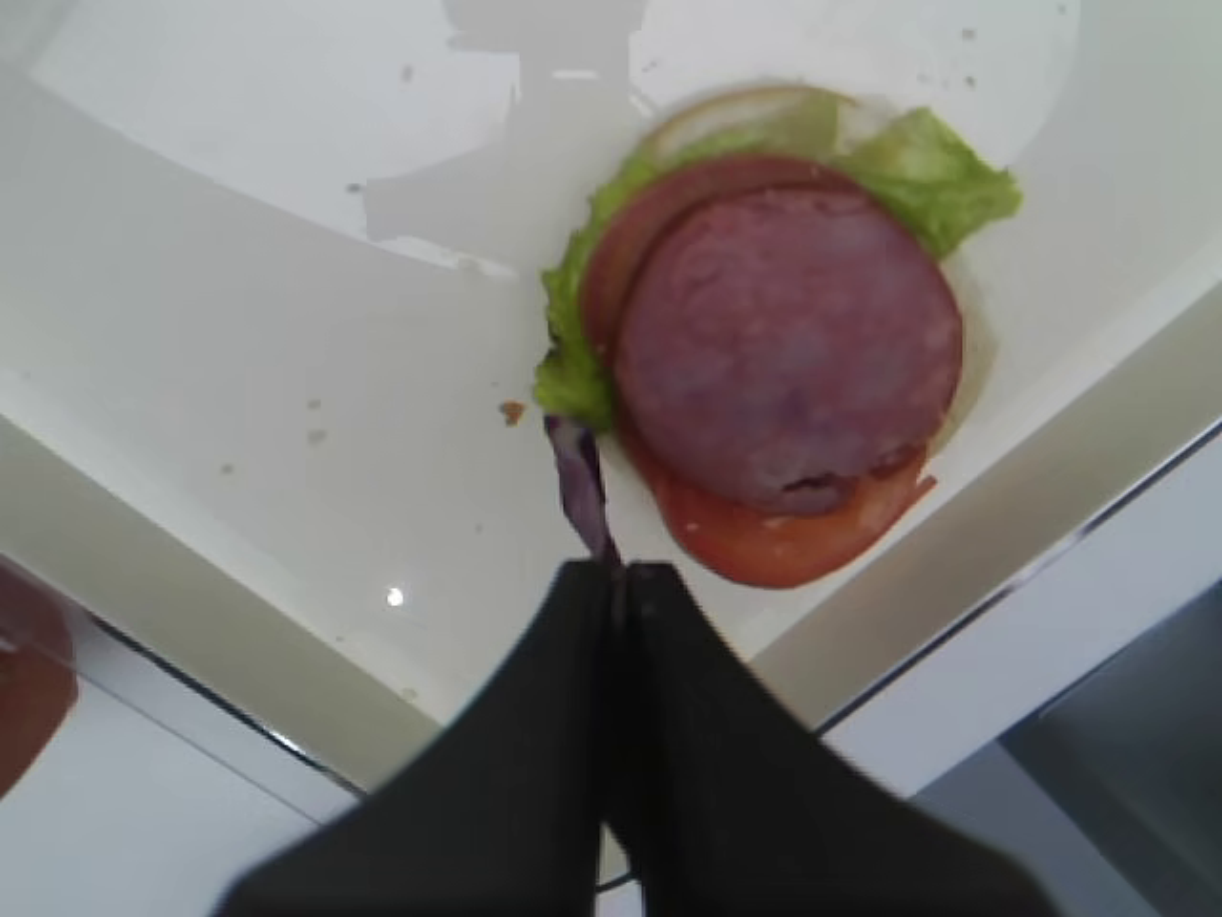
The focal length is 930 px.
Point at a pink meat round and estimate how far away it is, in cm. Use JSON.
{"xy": [791, 348], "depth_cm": 16.7}
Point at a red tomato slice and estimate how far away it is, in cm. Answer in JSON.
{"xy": [749, 545], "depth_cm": 19.4}
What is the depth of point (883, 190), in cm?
17.1
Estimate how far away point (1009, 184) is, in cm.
17.4
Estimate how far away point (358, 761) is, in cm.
22.2
